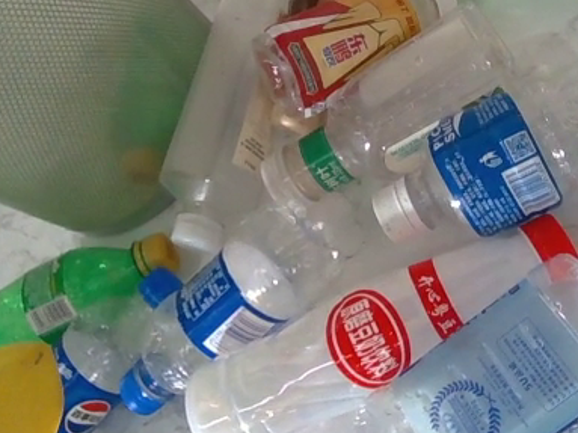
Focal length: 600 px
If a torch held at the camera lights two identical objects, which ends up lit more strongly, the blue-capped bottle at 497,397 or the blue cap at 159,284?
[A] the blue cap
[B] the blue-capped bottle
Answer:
B
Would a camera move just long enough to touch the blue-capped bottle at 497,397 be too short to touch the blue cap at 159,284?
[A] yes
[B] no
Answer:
A
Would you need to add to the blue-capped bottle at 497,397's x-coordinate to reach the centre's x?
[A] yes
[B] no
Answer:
B
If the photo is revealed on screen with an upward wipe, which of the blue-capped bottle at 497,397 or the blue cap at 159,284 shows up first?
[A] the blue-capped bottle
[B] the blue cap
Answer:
A
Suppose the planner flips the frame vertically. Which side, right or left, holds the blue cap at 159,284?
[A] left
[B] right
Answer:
A
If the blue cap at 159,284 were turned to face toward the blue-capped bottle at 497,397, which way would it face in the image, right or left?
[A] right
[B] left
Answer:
A
